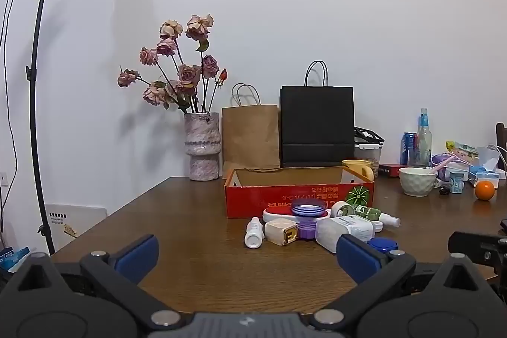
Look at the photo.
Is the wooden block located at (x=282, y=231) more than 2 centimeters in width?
Yes.
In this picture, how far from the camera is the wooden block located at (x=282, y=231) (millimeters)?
That's 451 millimeters.
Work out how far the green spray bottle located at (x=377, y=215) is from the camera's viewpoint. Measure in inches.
It's 20 inches away.
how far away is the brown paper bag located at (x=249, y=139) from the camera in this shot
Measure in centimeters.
100 centimeters or so.
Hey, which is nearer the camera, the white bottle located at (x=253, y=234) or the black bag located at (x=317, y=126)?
It looks like the white bottle is nearer.
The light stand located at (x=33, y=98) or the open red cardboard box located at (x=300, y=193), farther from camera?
The light stand sits farther back.
